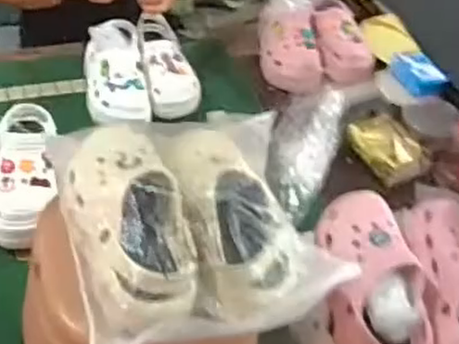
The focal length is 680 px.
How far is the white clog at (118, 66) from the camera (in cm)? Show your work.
Edge pixels: (106, 21), (126, 123)
True size ≈ 20.1 cm
Apparent size = √((126 - 106)² + (123 - 21)²) = 104 px
Depth = focal length · true size / apparent size = 680 · 20.1 / 104 = 131.4 cm
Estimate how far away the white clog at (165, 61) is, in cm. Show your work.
Edge pixels: (159, 15), (180, 120)
True size ≈ 21.6 cm
Apparent size = √((180 - 159)² + (120 - 15)²) = 107 px
Depth = focal length · true size / apparent size = 680 · 21.6 / 107 = 137.3 cm
